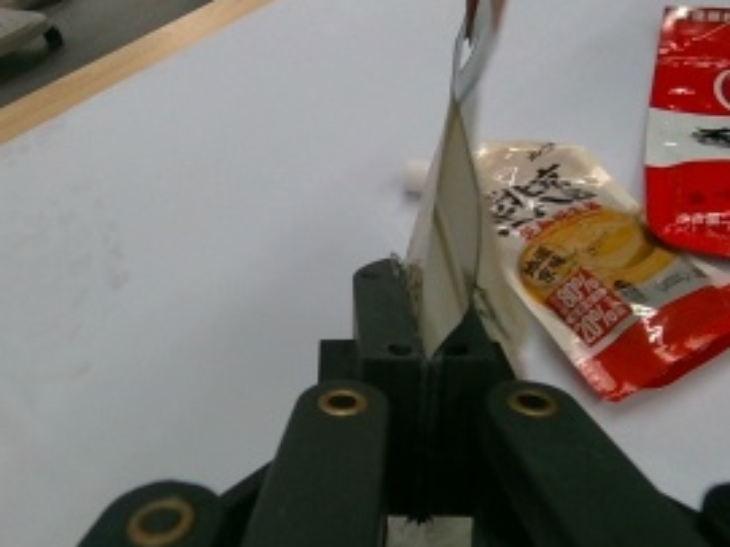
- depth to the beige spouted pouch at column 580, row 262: 268 mm
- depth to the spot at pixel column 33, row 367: 284 mm
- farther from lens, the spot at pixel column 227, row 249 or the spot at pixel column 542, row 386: the spot at pixel column 227, row 249
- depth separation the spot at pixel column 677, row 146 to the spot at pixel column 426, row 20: 119 mm
